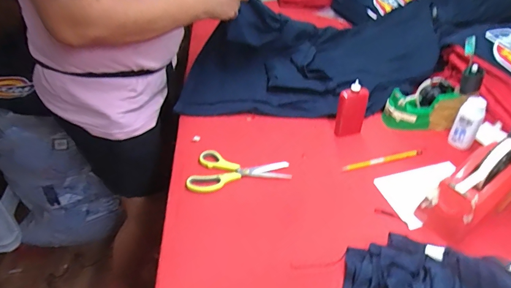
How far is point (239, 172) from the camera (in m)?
0.663
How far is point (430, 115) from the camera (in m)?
0.730
